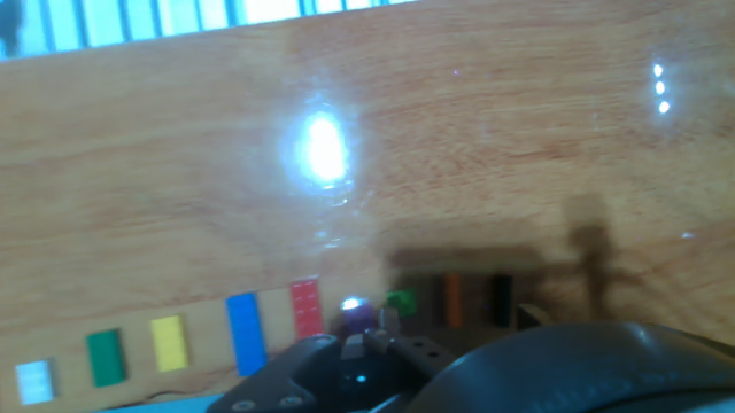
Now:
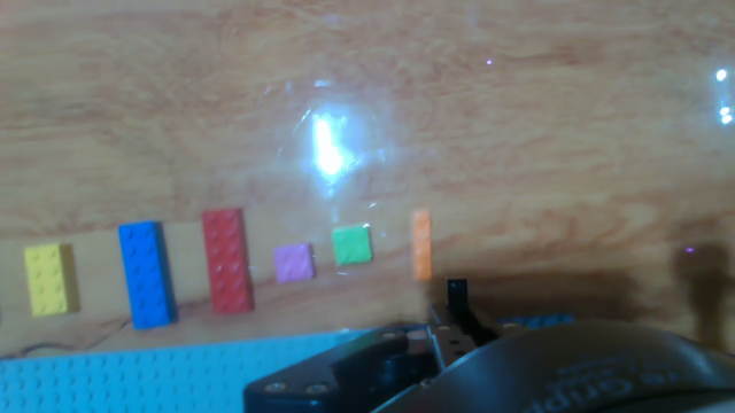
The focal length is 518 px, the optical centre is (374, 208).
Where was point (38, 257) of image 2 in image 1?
[163, 326]
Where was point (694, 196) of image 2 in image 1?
[646, 251]
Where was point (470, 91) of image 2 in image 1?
[483, 181]
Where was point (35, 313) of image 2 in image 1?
[161, 369]
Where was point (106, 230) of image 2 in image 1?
[211, 300]
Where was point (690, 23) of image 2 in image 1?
[639, 125]
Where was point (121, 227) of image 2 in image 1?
[228, 299]
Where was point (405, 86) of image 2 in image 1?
[436, 179]
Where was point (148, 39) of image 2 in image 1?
[238, 151]
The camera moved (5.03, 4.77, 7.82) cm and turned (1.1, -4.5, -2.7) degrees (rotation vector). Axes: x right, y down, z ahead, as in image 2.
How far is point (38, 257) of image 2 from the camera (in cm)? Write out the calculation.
Match in image 1: (163, 326)
Lens distortion: small
Corrected for the turn = (163, 326) rotated by (-1.1, 4.5, 2.7) degrees = (203, 324)
Shift in x = 203 − 38 = 165 px
Pixels from centre = 203 − 374 = -171 px
Depth = (focal length × move right − pixels from centre × move ahead) ÷ shift = (518 × 5.03 − (-171) × 7.82) ÷ 165 = (2605.54 − (-1337.22)) ÷ 165 = 3942.76 ÷ 165 = 23.9 cm
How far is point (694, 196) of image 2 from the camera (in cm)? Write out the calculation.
Match in image 1: (646, 251)
Lens distortion: small
Corrected for the turn = (646, 251) rotated by (-1.1, 4.5, 2.7) degrees = (698, 278)
Shift in y = 278 − 196 = 82 px
Pixels from centre = 278 − 208 = 70 px
Depth = (focal length × move down − pixels from centre × move ahead) ÷ shift = (518 × 4.77 − 70 × 7.82) ÷ 82 = (2470.86 − 547.4) ÷ 82 = 1923.46 ÷ 82 = 23.5 cm
